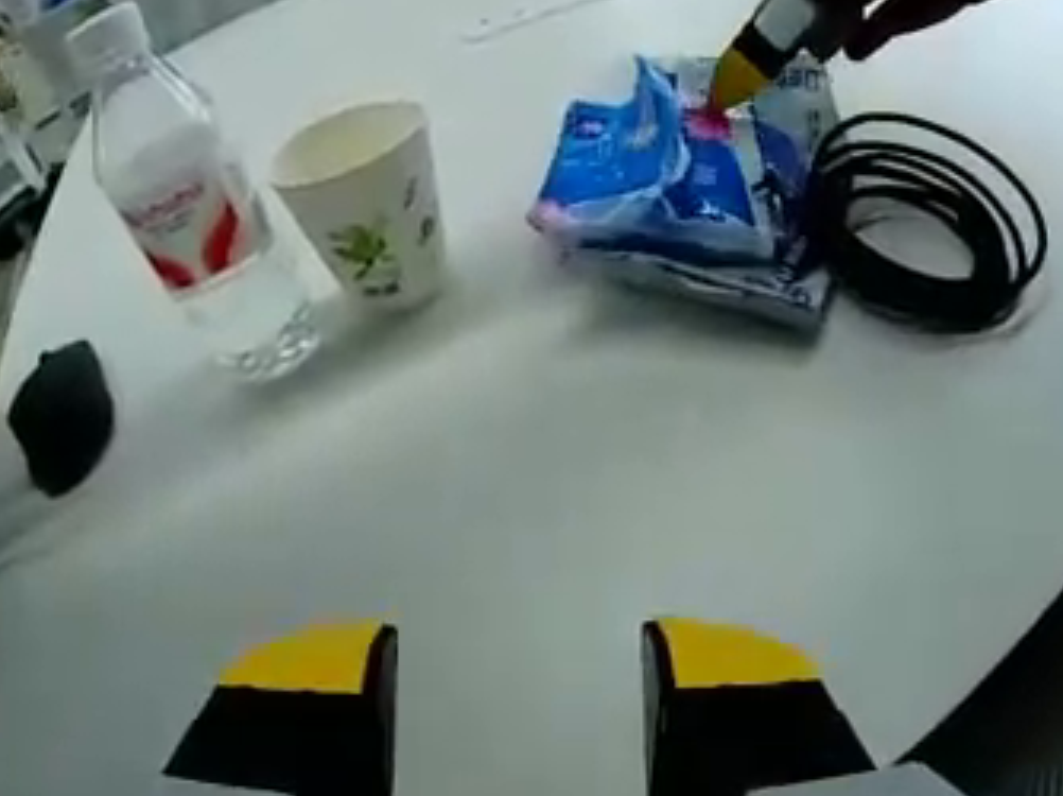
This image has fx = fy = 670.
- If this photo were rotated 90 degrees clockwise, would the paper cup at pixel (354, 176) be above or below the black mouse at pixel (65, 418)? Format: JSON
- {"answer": "below"}
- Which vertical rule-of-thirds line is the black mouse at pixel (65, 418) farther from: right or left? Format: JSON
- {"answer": "right"}
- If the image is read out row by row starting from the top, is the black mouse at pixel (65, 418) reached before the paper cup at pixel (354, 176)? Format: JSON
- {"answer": "no"}
